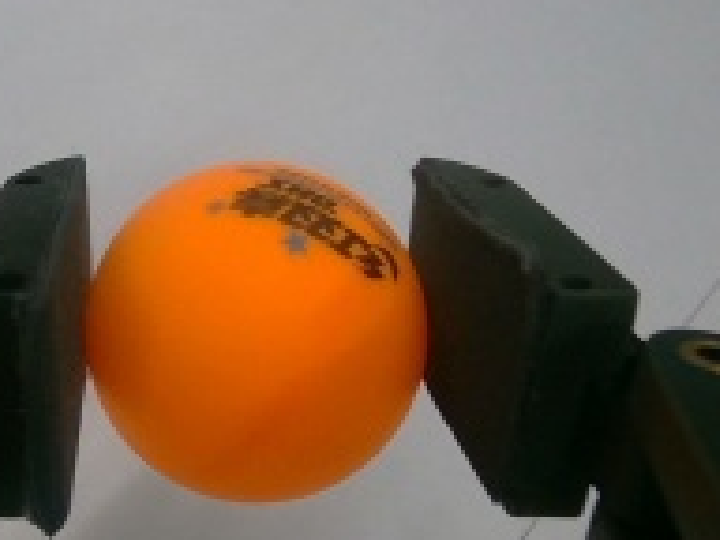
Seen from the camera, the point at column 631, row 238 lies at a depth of 22.0 cm.
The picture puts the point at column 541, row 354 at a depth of 8.7 cm.
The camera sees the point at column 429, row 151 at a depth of 21.2 cm.
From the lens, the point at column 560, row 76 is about 24.0 cm away.
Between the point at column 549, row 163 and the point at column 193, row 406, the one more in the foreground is the point at column 193, row 406.
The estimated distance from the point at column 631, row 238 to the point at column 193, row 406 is 15.9 cm.
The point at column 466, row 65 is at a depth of 23.1 cm.
